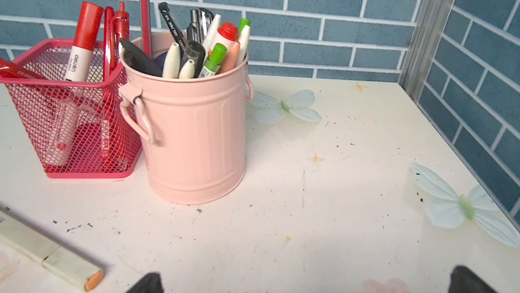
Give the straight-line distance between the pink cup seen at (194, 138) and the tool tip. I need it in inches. The gap from the gripper tips to the pink cup seen at (194, 138) is around 6.1 inches.
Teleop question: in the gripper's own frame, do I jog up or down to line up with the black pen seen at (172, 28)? To aim directly at the black pen seen at (172, 28), the end effector must shift, in its own frame, up.
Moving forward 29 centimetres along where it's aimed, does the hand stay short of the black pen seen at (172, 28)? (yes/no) No.
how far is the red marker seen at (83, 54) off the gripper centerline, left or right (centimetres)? Seen from the wrist camera, the red marker seen at (83, 54) is offset from the fingertips by 19.7 centimetres left.
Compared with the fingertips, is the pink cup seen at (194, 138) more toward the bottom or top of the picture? The pink cup seen at (194, 138) is nearer the top of the picture than the fingertips.
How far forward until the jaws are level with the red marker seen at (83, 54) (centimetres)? Counting only the direction the gripper points, the red marker seen at (83, 54) is ahead of the jaw tips by 19.1 centimetres.
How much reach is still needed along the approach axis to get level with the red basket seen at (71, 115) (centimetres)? Ignoring sideways offset, the red basket seen at (71, 115) is ahead of the fingertips along the tool axis by 14.9 centimetres.
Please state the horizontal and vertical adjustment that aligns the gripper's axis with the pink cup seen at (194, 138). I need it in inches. To line the gripper up with the pink cup seen at (194, 138) in its own frame, it should move 3.2 inches left and 1.1 inches down.
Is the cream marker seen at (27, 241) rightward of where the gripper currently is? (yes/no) No.
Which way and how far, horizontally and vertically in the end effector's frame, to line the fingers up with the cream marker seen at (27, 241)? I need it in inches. The alignment correction needed for the cream marker seen at (27, 241) in the gripper frame is 7.8 inches left and 3.2 inches down.
